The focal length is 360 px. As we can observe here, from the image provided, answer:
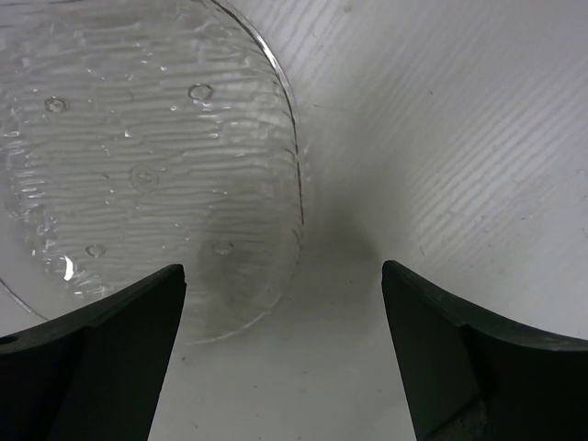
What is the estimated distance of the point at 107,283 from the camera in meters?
0.17

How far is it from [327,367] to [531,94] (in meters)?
0.14

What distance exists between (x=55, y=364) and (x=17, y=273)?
0.462 ft

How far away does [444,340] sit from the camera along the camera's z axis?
8.8 centimetres

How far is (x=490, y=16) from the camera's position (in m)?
0.12

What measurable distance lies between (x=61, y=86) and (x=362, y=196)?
0.421 feet

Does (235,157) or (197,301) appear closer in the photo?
(235,157)

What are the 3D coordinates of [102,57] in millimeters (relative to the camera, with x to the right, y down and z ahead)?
(-74, -64, 138)

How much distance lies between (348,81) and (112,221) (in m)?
0.12

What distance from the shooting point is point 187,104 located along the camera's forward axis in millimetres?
141

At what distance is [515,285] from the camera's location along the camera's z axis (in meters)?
0.15

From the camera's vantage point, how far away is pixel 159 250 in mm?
164

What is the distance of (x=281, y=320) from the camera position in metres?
0.17

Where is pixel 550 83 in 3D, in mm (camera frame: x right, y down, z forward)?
(90, -49, 127)

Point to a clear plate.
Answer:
(138, 138)

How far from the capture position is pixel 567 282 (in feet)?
0.49

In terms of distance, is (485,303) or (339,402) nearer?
(485,303)

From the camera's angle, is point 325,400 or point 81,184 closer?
point 81,184
